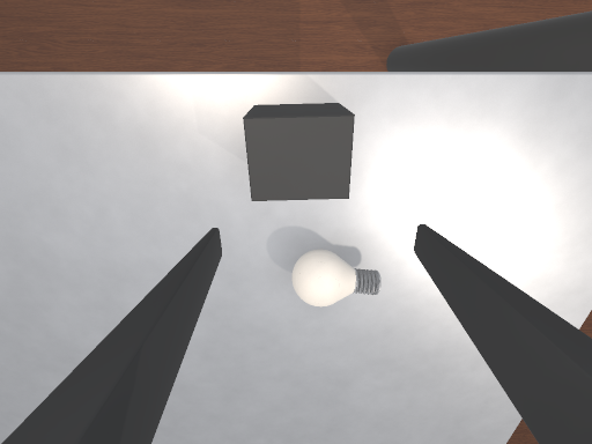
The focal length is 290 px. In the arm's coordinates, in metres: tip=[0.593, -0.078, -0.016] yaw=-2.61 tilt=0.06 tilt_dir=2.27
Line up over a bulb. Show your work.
Bulb: at (331, 279)
Spot straight below the gripper: (308, 177)
Offset right in the picture ≈ 0.024 m
Offset up in the picture ≈ -0.106 m
Picture right, in the arm's axes = (cos(yaw), sin(yaw)) = (cos(-2.61), sin(-2.61)) = (-0.862, -0.507)
Picture up, in the arm's axes = (-sin(yaw), cos(yaw)) = (0.507, -0.862)
Move = offset right · picture right + offset up · picture up = 0.024 · (-0.862, -0.507) + (-0.106) · (0.507, -0.862) = (-0.074, 0.079) m
Target = tip + move = (0.593, -0.078) + (-0.074, 0.079) = (0.519, 0.001) m
Distance to move = √((-0.074)² + 0.079²) = 0.108 m
Lined up to begin with (within 0.02 m)? 0.108 ≥ 0.02, so no
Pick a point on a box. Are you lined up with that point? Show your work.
Box: at (298, 150)
Spot straight below the gripper: (308, 177)
Offset right in the picture ≈ -0.006 m
Offset up in the picture ≈ 0.019 m
Picture right, in the arm's axes = (cos(yaw), sin(yaw)) = (cos(-2.61), sin(-2.61)) = (-0.862, -0.507)
Picture up, in the arm's axes = (-sin(yaw), cos(yaw)) = (0.507, -0.862)
Move = offset right · picture right + offset up · picture up = -0.006 · (-0.862, -0.507) + 0.019 · (0.507, -0.862) = (0.015, -0.013) m
Target = tip + move = (0.593, -0.078) + (0.015, -0.013) = (0.608, -0.091) m
Distance to move = √(0.015² + (-0.013)²) = 0.01985 m
Lined up (within 0.02 m)? 0.01985 < 0.02, so yes
